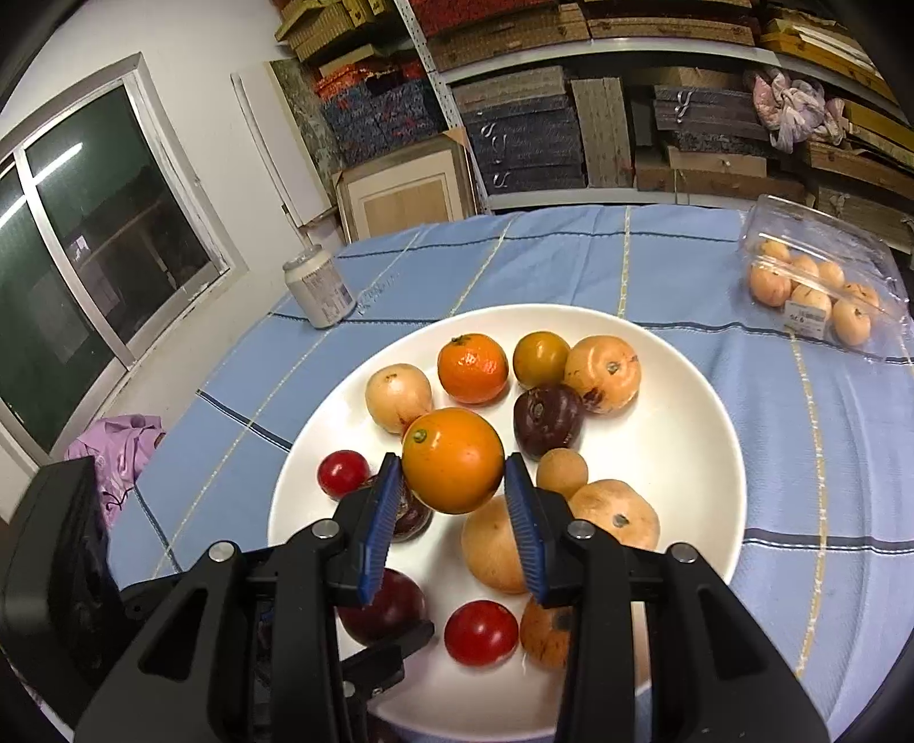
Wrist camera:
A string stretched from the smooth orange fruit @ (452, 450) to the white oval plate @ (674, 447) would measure 0.123 m.
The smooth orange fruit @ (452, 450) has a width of 0.036 m.
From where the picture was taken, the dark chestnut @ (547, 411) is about 0.174 m away.
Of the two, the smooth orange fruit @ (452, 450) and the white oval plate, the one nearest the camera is the smooth orange fruit.
